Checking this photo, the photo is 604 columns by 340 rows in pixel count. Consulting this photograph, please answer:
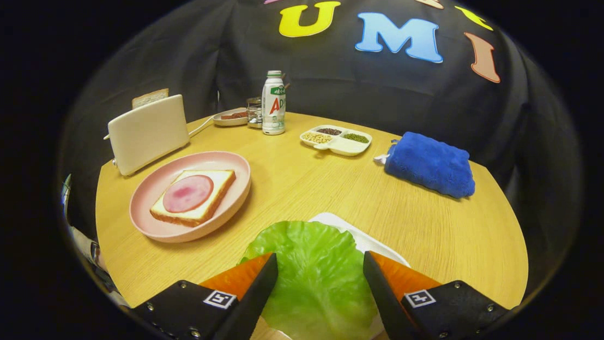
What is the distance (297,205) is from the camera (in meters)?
0.25

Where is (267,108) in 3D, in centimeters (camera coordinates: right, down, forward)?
(-9.5, -19.0, 45.4)

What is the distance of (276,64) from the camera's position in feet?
2.38

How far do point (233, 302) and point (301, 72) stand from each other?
2.838 feet

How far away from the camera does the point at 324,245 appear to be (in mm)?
142

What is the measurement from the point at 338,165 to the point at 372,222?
0.17 meters

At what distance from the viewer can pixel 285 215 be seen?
23.3 cm

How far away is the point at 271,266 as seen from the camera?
0.11 meters

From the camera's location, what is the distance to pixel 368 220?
215 mm

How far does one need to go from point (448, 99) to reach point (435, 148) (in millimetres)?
428

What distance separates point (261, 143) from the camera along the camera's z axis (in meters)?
0.47

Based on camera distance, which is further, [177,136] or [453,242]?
[177,136]

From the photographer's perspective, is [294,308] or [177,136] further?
[177,136]

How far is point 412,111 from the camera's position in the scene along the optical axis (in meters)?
0.57

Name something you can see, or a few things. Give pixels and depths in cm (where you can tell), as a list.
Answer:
- small glass jar (254,112)
- small white dish (228,122): 58.2 cm
- round table (307,184): 30.0 cm
- green cap (274,73): 41.1 cm
- cream-white toaster (146,133)
- round pink plate (150,225)

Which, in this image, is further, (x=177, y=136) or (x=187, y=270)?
(x=177, y=136)

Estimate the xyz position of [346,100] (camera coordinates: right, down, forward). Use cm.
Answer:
(17.5, -33.9, 67.9)

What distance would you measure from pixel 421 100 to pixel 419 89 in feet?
0.17
